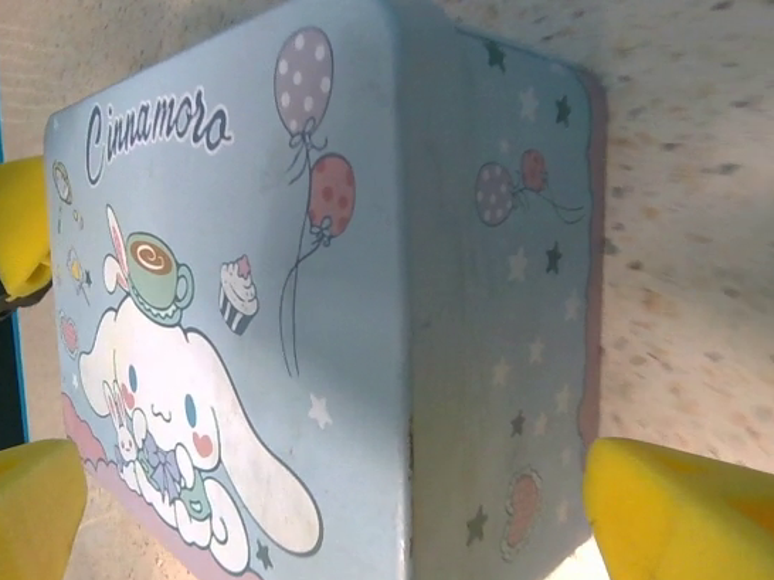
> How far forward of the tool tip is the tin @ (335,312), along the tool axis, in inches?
0.3 inches
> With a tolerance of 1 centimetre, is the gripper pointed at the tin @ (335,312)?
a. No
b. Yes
a.
